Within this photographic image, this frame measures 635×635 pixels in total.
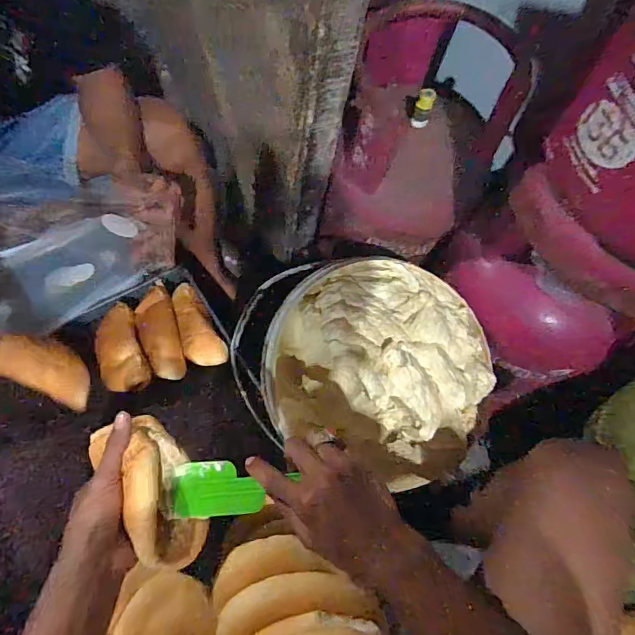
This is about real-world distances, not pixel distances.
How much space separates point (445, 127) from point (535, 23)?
0.699ft

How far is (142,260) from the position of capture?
769 mm

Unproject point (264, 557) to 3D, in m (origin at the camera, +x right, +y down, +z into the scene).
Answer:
(-0.054, 0.238, 0.459)

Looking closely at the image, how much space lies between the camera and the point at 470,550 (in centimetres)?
56.8

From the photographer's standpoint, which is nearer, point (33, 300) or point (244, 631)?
point (244, 631)

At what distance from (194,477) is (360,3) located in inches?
19.58

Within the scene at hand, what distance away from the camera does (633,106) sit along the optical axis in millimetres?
365

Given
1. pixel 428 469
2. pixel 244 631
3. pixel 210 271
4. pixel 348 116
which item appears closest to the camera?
pixel 244 631

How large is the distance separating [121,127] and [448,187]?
0.525 meters

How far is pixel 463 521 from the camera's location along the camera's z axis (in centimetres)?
57.9

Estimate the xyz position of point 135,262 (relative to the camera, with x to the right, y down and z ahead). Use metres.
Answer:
(-0.314, -0.095, 0.760)

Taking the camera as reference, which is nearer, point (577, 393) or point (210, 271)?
point (577, 393)

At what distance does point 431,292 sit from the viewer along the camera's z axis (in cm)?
62.3

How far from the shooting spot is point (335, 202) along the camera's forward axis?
2.671ft

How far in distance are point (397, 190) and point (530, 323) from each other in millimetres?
300

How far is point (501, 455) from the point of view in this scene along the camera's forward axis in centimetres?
66.1

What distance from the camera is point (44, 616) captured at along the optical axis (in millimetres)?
351

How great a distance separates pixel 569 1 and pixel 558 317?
1.503ft

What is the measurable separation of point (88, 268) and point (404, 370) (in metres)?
0.538

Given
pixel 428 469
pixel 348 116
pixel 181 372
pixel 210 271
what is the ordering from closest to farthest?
pixel 428 469
pixel 181 372
pixel 348 116
pixel 210 271

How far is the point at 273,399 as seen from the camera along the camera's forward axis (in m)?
0.590

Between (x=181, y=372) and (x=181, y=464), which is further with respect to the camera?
(x=181, y=372)

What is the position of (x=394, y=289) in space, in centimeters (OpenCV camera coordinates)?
(10.1, -3.8, 60.4)
